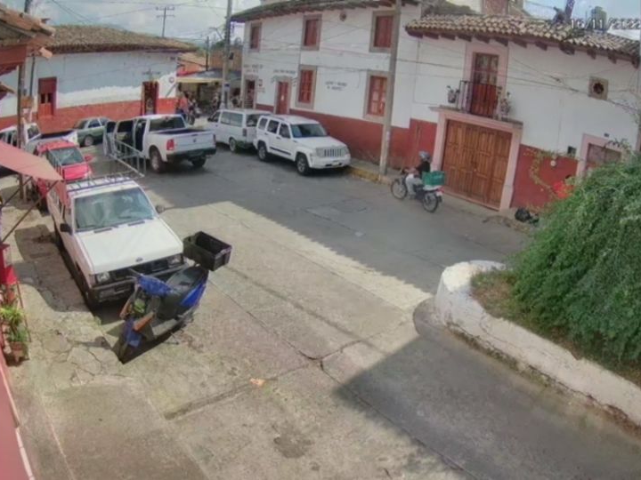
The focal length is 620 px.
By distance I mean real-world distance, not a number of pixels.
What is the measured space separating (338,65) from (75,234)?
14.9 metres

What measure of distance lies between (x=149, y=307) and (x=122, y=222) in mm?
2614

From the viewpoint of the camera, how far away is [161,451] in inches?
235

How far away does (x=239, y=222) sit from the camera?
578 inches

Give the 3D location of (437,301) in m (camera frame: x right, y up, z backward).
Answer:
(1.77, -0.93, -9.39)

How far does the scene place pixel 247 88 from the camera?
28.6m

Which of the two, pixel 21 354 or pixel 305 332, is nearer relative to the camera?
pixel 21 354

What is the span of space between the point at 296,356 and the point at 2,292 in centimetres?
392

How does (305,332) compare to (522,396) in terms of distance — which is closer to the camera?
(522,396)

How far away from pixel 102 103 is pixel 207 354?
962 inches

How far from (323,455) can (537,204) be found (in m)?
11.7

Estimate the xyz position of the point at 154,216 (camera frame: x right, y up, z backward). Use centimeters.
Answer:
(-288, 41, -1075)

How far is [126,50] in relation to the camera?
29667mm

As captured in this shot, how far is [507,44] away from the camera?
54.4 ft

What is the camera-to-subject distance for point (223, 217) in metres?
15.1

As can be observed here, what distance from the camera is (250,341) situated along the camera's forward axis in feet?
28.4

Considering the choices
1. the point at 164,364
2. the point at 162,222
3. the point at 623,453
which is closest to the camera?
the point at 623,453

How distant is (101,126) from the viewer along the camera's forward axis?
26.5m

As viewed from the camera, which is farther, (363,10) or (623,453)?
(363,10)

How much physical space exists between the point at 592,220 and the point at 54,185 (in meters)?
9.39

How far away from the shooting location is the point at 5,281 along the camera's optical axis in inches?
326

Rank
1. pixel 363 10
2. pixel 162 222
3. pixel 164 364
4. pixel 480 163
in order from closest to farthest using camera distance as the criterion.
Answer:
1. pixel 164 364
2. pixel 162 222
3. pixel 480 163
4. pixel 363 10

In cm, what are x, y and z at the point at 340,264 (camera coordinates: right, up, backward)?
(39, -47, -1202)
